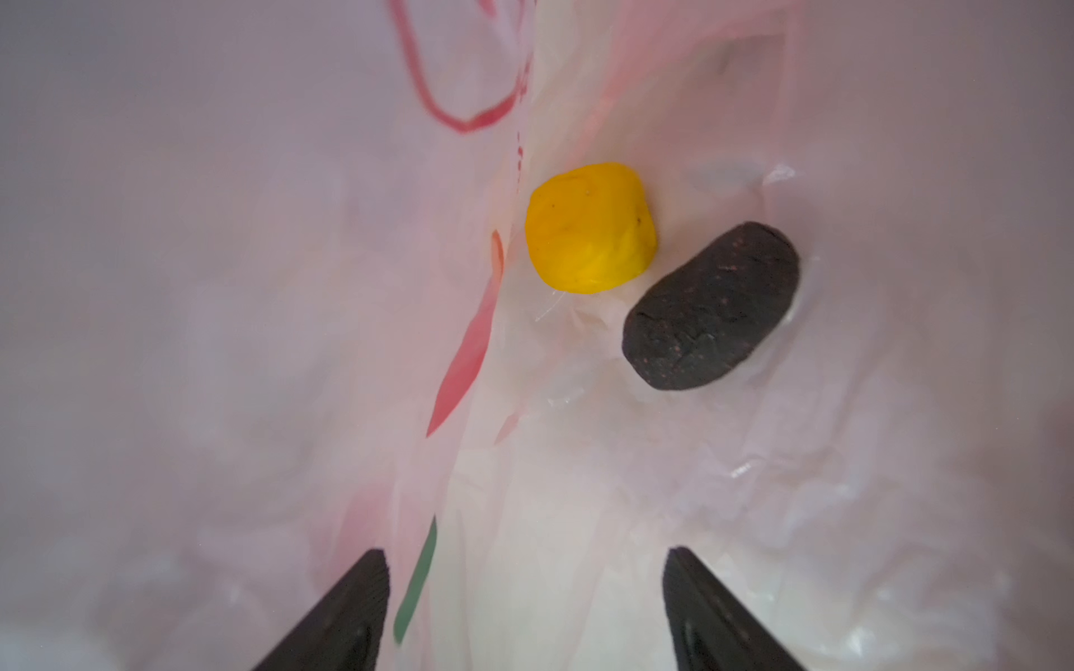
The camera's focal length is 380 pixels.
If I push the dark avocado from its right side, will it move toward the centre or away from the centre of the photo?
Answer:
toward the centre
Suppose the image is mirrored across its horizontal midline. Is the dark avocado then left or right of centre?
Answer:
right
